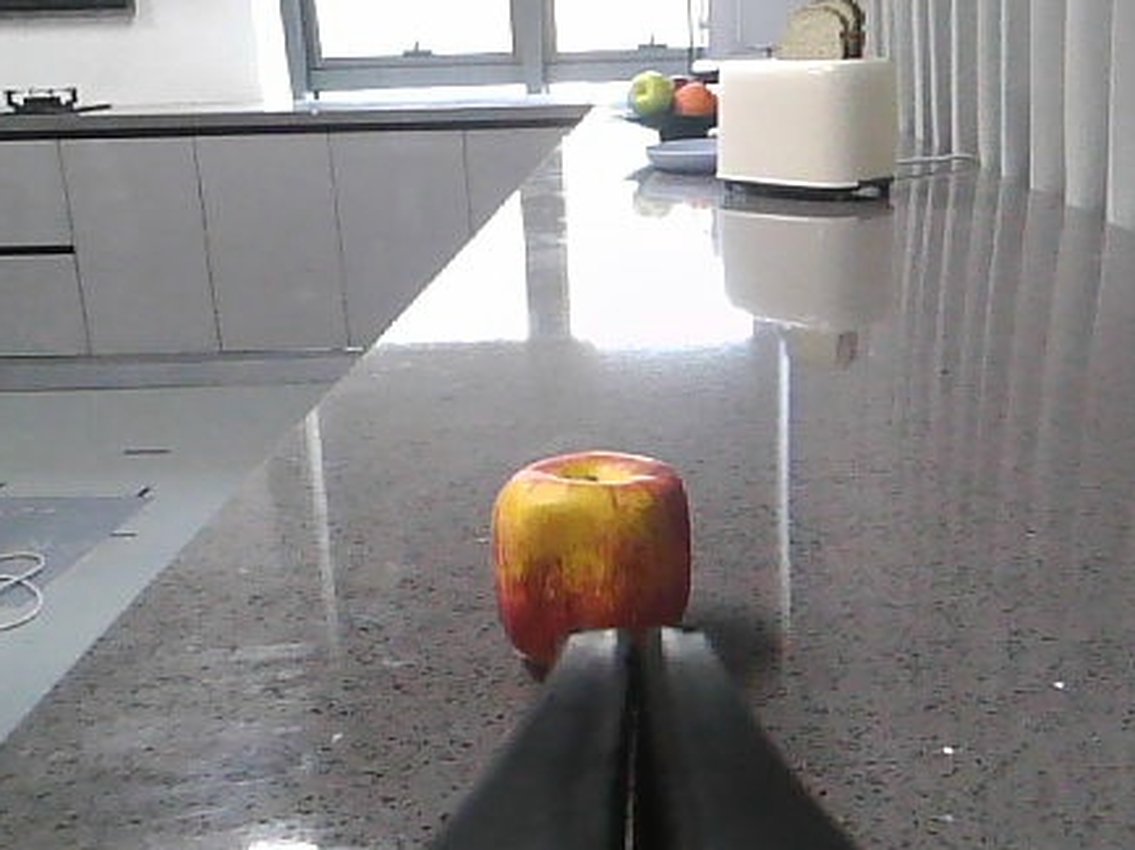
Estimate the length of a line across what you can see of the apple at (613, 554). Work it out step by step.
Actual span ~ 6.5 cm
Edge pixels: (496, 574), (689, 542)
Span in pixels = sqrt((689 - 496)**2 + (574 - 542)**2) = 196 px
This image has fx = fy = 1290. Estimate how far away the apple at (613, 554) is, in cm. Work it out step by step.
Distance = focal length * actual span / span in pixels = 1290 * 6.5 / 196 = 42.8 cm
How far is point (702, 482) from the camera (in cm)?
61.3
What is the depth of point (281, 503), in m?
0.602
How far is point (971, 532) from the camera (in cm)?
54.3
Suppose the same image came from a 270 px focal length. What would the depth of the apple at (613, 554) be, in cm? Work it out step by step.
Distance = focal length * actual span / span in pixels = 270 * 6.5 / 196 = 9.0 cm
